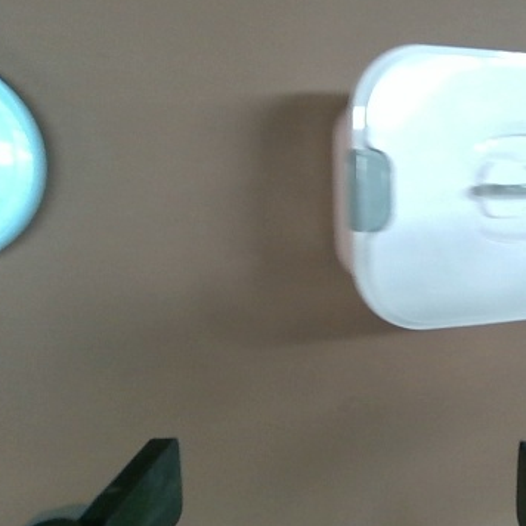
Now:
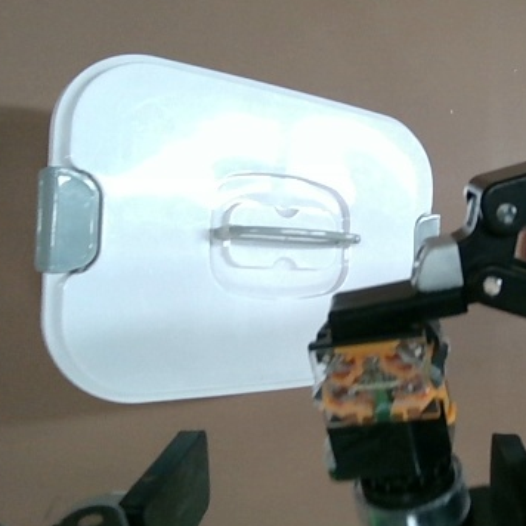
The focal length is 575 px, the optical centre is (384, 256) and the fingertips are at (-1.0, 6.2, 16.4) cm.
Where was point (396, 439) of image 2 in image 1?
out of view
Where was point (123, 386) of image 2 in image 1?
[414, 317]
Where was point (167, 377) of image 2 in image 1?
[445, 310]
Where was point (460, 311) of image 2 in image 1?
out of view
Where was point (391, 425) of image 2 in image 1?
out of view
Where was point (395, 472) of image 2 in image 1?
out of view
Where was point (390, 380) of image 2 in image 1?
out of view
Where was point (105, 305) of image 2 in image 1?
[401, 255]
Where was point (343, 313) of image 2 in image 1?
out of view
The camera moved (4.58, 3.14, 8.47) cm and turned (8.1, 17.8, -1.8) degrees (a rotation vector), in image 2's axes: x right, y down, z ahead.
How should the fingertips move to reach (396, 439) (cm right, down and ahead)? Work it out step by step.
Match in image 1: out of view, so can't triangulate
Depth ≈ 15.9 cm
Right of the camera = (x - centre x) · depth / focal length = (396 - 384) · 15.9 / 575 = 0.3 cm
Down from the camera = (y - centre y) · depth / focal length = (439 - 256) · 15.9 / 575 = 5.1 cm
From the fingertips = (right, down, depth) - fingertips = (0.3, 5.1, 15.9) - (-1.0, 6.2, 16.4) = (1.3, -1.1, -0.5) cm
Between the fingers? maybe
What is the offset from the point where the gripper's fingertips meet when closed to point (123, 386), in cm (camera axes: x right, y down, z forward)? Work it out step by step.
Match in image 1: (414, 317)
Lens distortion: small
Without the rotation = (414, 317) rotated by (-8.1, -17.8, 1.8) degrees = (227, 403)
Shift in x = 227 - 123 = 104 px
Pixels from centre = 227 - 384 = -157 px
Depth = (focal length · move right - pixels from centre · move ahead) / shift = (575 · 4.58 - (-157) · 8.47) / 104 = (2633.5 - (-1329.79)) / 104 = 3963.29 / 104 = 38.1 cm
Right of the camera ≈ -17.5 cm
Down from the camera ≈ 8.7 cm
From the fingertips = (right, down, depth) - fingertips = (-17.5, 8.7, 38.1) - (-1.0, 6.2, 16.4) = (-16.5, 2.5, 21.7) cm
Between the fingers? no
